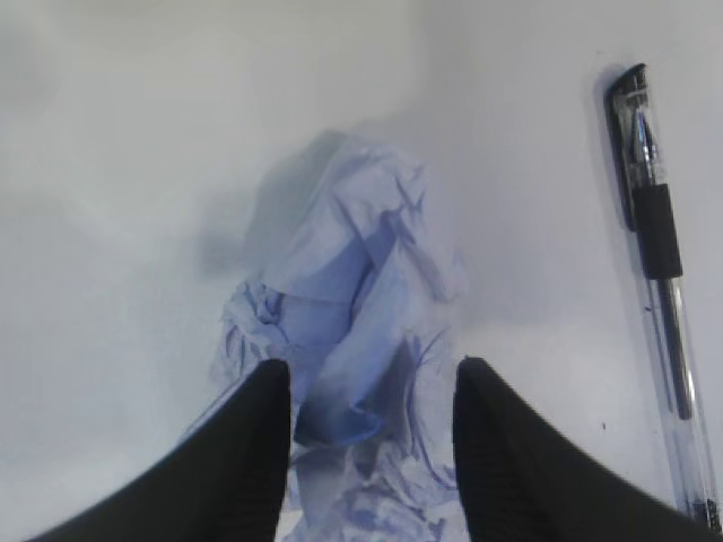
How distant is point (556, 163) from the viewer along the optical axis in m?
0.18

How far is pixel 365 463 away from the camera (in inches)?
5.78

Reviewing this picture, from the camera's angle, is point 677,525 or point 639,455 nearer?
point 677,525

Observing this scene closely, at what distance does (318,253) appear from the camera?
152mm

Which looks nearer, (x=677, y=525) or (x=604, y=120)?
(x=677, y=525)

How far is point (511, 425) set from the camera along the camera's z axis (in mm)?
89

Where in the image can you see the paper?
(351,340)

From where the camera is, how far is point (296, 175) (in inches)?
6.85

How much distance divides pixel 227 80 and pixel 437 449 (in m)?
0.13

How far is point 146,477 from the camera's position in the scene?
7.6 cm

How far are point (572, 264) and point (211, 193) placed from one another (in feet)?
0.39

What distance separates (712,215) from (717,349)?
0.148 ft

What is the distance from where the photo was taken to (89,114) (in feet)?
0.55

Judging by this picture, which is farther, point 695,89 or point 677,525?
point 695,89

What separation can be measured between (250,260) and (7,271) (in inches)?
2.78

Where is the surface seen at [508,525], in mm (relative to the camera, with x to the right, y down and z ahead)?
(21, 40, 82)

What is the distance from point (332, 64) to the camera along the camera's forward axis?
0.575 feet

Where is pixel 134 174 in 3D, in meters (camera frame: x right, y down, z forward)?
(-0.069, -0.024, 0.169)
